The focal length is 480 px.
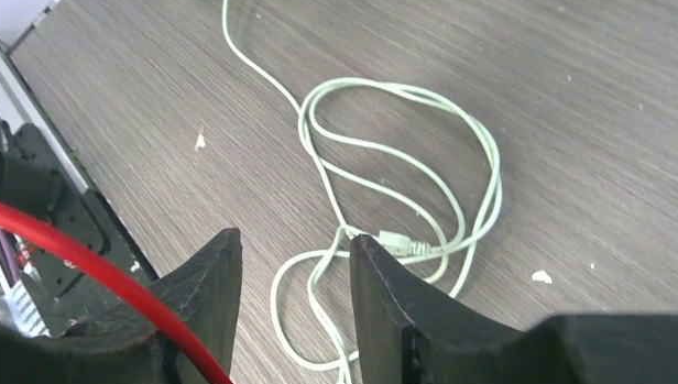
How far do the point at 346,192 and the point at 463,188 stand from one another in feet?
0.265

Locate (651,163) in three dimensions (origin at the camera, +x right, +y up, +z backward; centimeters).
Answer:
(18.1, 1.7, -28.8)

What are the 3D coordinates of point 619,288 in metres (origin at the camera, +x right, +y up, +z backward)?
(0.154, -0.053, -0.274)

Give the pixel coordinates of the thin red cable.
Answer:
[63,248]

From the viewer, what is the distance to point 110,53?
1.578 ft

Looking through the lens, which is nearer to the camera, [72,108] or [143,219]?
[143,219]

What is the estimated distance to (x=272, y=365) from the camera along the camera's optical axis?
0.322m

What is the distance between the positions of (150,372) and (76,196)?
1.393 feet

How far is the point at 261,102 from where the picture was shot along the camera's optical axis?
394mm

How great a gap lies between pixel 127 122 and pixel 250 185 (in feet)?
0.528

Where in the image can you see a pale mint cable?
[394, 169]

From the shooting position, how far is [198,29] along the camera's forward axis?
0.448 m

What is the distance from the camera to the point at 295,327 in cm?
32.5

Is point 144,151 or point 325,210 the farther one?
point 144,151

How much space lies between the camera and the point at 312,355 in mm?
315

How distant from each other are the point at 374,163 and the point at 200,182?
149mm

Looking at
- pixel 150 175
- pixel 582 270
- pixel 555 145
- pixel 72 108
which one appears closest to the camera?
pixel 582 270

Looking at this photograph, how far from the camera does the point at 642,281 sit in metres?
0.272

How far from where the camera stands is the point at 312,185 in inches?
13.99
